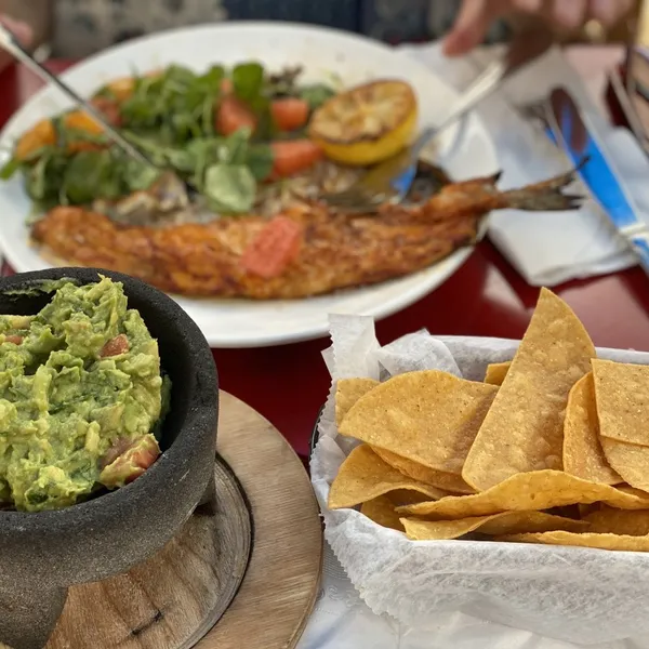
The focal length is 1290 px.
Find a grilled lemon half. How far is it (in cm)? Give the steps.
Pixel: (366, 122)
Endpoints: (315, 142), (415, 103)
Span in the image = √((415 − 315)² + (142 − 103)²) = 107 px
True span ≈ 6.3 cm
Distance from the camera = focal length × true span ÷ span in the image = 1290 × 6.3 ÷ 107 = 76.0 cm
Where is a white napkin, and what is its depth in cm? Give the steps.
Pixel: (542, 160)
Endpoints: (486, 48), (594, 275)
Span in the image = √((594 − 486)² + (275 − 48)²) = 251 px
True span ≈ 14.8 cm
Distance from the camera = focal length × true span ÷ span in the image = 1290 × 14.8 ÷ 251 = 76.1 cm
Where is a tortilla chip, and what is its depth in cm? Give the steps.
Pixel: (531, 399)
Endpoints: (488, 488), (570, 308)
Span in the image = √((570 − 488)² + (488 − 308)²) = 198 px
True span ≈ 8.4 cm
Distance from the camera = focal length × true span ÷ span in the image = 1290 × 8.4 ÷ 198 = 54.7 cm
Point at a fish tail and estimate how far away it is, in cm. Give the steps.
Pixel: (544, 196)
Endpoints: (502, 201), (582, 196)
Span in the image = √((582 − 502)² + (201 − 196)²) = 80 px
True span ≈ 4.2 cm
Distance from the camera = focal length × true span ÷ span in the image = 1290 × 4.2 ÷ 80 = 67.7 cm
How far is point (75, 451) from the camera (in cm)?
48.6
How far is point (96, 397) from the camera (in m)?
0.50
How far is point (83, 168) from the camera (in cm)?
72.4
